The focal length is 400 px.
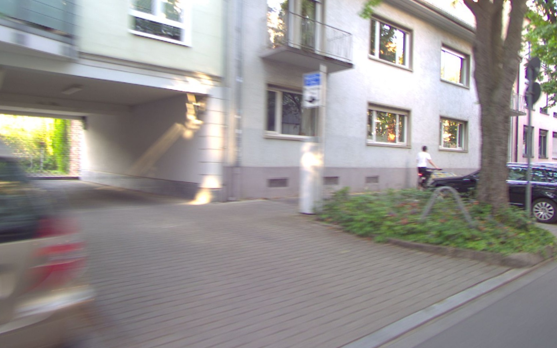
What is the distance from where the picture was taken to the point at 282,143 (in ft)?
38.7

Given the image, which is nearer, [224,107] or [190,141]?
[224,107]

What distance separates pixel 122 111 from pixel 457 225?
11597mm

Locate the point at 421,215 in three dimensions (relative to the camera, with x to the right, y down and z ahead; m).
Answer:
(2.44, 0.68, 7.01)

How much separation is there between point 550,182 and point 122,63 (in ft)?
35.4

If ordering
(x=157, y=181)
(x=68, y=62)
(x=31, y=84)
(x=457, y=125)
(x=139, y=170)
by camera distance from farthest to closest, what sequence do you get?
1. (x=457, y=125)
2. (x=139, y=170)
3. (x=157, y=181)
4. (x=31, y=84)
5. (x=68, y=62)

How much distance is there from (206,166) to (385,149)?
7.91 metres

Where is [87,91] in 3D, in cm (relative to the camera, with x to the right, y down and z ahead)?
(-543, -226, 1095)

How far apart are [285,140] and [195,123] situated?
2.74 m

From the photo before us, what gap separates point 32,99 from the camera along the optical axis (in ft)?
38.3

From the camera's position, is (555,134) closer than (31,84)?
No

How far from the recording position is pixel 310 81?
9.02m

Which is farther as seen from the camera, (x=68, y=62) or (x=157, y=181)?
(x=157, y=181)

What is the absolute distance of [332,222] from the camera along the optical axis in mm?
7936

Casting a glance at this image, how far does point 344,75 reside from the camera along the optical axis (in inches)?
534

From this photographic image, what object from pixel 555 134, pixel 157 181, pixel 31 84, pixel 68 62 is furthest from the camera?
pixel 555 134

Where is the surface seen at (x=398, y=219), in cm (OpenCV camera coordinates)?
(205, 75, 700)

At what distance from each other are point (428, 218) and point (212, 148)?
5.41 metres

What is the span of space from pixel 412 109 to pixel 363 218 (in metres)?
10.7

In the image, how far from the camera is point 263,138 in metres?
11.3

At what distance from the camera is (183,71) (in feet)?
30.7

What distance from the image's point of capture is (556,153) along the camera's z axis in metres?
30.2

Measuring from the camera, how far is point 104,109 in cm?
1321
